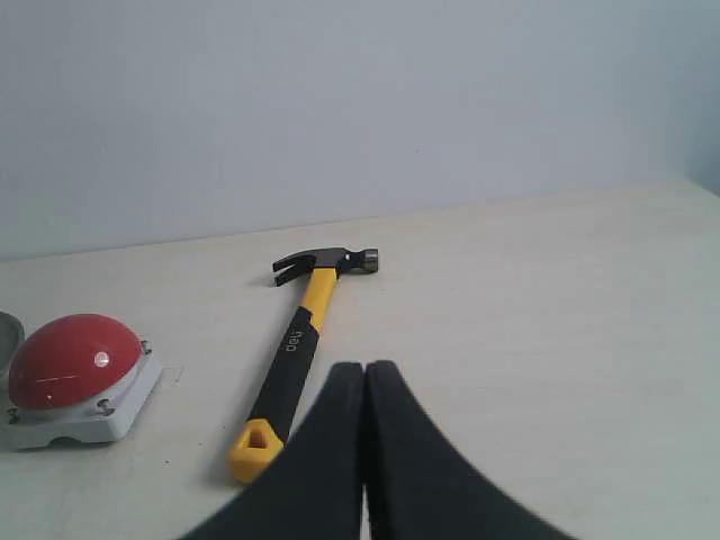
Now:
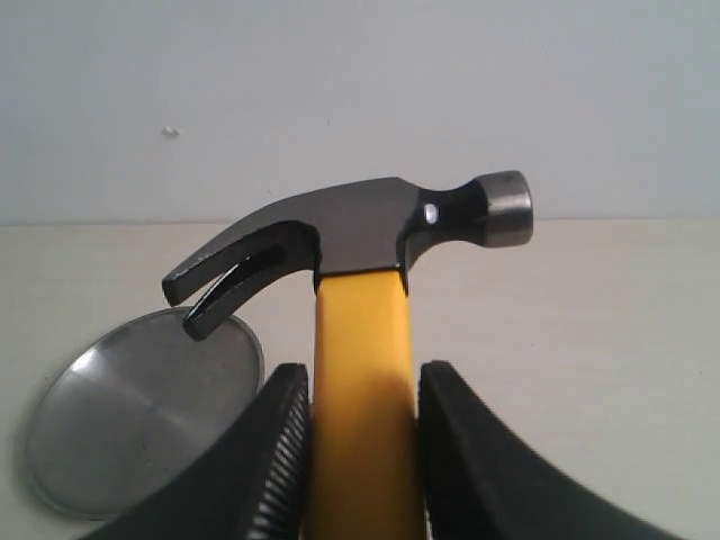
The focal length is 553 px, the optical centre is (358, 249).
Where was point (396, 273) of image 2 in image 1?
moved
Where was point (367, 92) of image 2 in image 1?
[123, 118]
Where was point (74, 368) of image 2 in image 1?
out of view
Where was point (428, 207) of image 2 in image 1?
moved
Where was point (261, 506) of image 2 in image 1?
on the gripper
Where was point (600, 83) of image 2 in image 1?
[302, 109]
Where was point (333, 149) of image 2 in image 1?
[97, 171]
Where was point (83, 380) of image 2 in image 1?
out of view
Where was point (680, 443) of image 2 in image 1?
[360, 327]
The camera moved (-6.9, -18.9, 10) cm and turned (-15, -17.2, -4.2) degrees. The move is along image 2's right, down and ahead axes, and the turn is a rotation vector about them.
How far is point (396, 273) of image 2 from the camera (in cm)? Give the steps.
Match in image 1: it moved, so can't triangulate
Estimated depth ≈ 11.5 cm
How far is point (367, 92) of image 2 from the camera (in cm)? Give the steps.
Match in image 1: (123, 118)
Lens distortion: small
Corrected for the turn = (123, 118) rotated by (15, 17.2, 4.2) degrees = (304, -44)
Disparity in y = -44 − 92 = -136 px
Pixels from centre = -44 − 249 = -293 px
Depth = (focal length × move down − pixels from centre × move ahead) ÷ disparity = (553 × (-18.9) − (-293) × 10) ÷ (-136) = (-10451.7 − (-2930)) ÷ (-136) = -7521.7 ÷ (-136) = 55.3 cm
